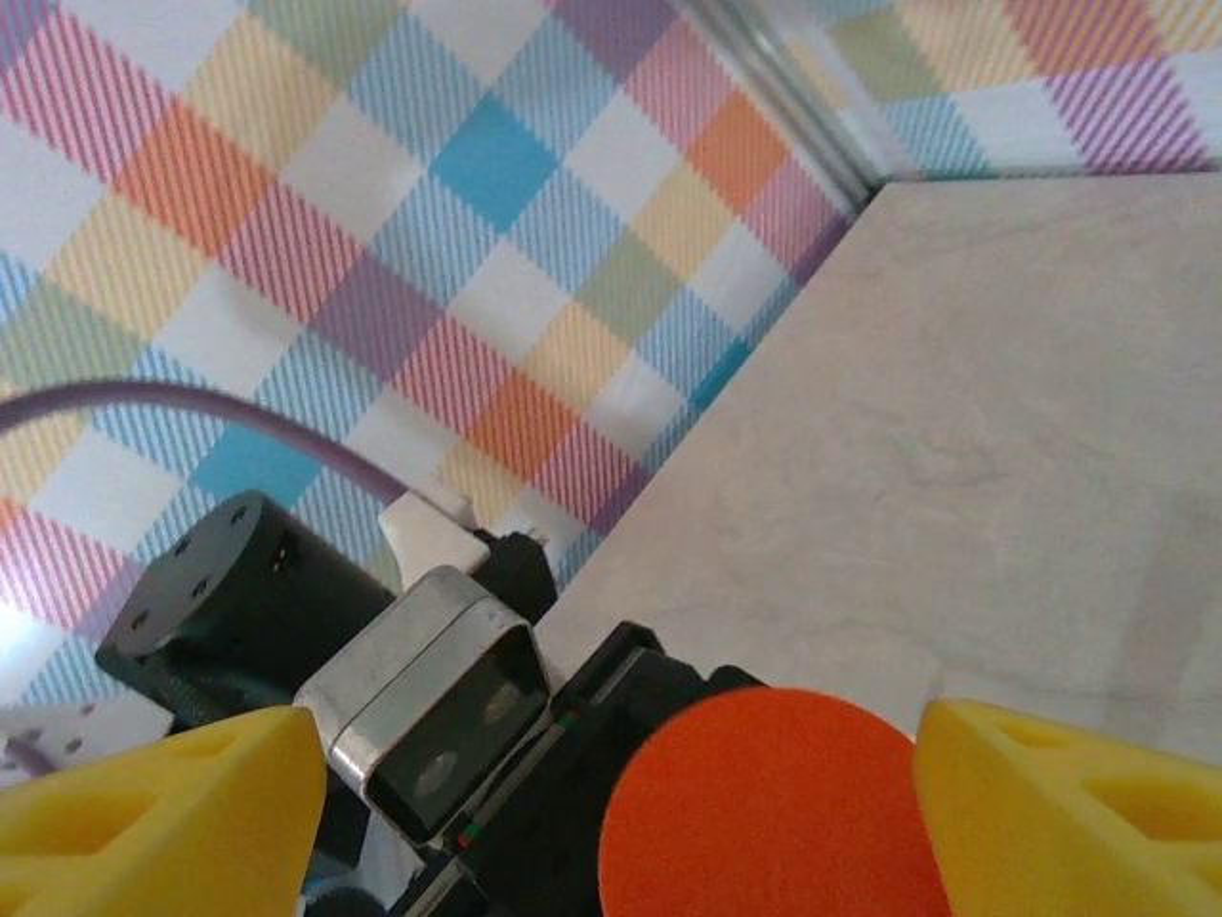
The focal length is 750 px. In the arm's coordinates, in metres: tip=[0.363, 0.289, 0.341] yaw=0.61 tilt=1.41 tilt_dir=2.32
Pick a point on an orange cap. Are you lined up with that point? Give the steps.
Orange cap: pixel (766, 803)
Spot straight below the gripper: (717, 805)
Error right in the picture ≈ 0.005 m
Error up in the picture ≈ 0.000 m
Picture right, in the arm's axes = (cos(yaw), sin(yaw)) = (cos(0.61), sin(0.61)) = (0.820, 0.573)
Picture up, in the arm's axes = (-sin(yaw), cos(yaw)) = (-0.573, 0.820)
Move = error right · picture right + error up · picture up = 0.005 · (0.820, 0.573) + 0.000 · (-0.573, 0.820) = (0.004, 0.003) m
New position = tip + move = (0.363, 0.289) + (0.004, 0.003) = (0.367, 0.292) m
Length of the move = √(0.004² + 0.003²) = 0.005 m
Lined up (within 0.02 m)? 0.005 < 0.02, so yes
